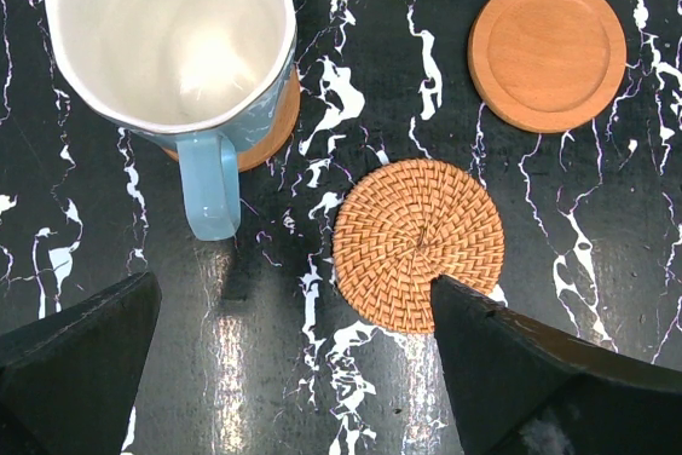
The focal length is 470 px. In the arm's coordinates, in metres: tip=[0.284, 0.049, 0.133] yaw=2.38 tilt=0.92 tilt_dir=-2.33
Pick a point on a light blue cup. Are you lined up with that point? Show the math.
Light blue cup: pixel (172, 22)
Where the gripper would land if it went straight down: (294, 272)
Gap right in the image: about -0.060 m
Gap up in the image: about 0.122 m
Image right, in the arm's axes = (cos(yaw), sin(yaw)) = (cos(2.38), sin(2.38)) = (-0.724, 0.690)
Image up, in the arm's axes = (-sin(yaw), cos(yaw)) = (-0.690, -0.724)
Move = gap right * image right + gap up * image up = -0.060 * (-0.724, 0.690) + 0.122 * (-0.690, -0.724) = (-0.041, -0.130) m
Target = tip + move = (0.284, 0.049) + (-0.041, -0.130) = (0.243, -0.081) m
Distance to move = sqrt((-0.041)^2 + (-0.130)^2) = 0.136 m
Lined up (within 0.02 m)? 0.136 >= 0.02, so no
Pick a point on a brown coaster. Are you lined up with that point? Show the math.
Brown coaster: pixel (417, 222)
Where the gripper would land if it went straight down: (294, 272)
Gap right in the image: about 0.070 m
Gap up in the image: about 0.029 m
Image right, in the arm's axes = (cos(yaw), sin(yaw)) = (cos(2.38), sin(2.38)) = (-0.724, 0.690)
Image up, in the arm's axes = (-sin(yaw), cos(yaw)) = (-0.690, -0.724)
Move = gap right * image right + gap up * image up = 0.070 * (-0.724, 0.690) + 0.029 * (-0.690, -0.724) = (-0.071, 0.027) m
Target = tip + move = (0.284, 0.049) + (-0.071, 0.027) = (0.213, 0.076) m
Distance to move = sqrt((-0.071)^2 + 0.027^2) = 0.076 m
Lined up (within 0.02 m)? 0.076 >= 0.02, so no
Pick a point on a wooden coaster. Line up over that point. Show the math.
Wooden coaster: pixel (545, 57)
Where the gripper would land if it went straight down: (294, 272)
Gap right in the image: about 0.144 m
Gap up in the image: about 0.125 m
Image right, in the arm's axes = (cos(yaw), sin(yaw)) = (cos(2.38), sin(2.38)) = (-0.724, 0.690)
Image up, in the arm's axes = (-sin(yaw), cos(yaw)) = (-0.690, -0.724)
Move = gap right * image right + gap up * image up = 0.144 * (-0.724, 0.690) + 0.125 * (-0.690, -0.724) = (-0.191, 0.009) m
Target = tip + move = (0.284, 0.049) + (-0.191, 0.009) = (0.093, 0.058) m
Distance to move = sqrt((-0.191)^2 + 0.009^2) = 0.191 m
Lined up to begin with (within 0.02 m)? 0.191 >= 0.02, so no
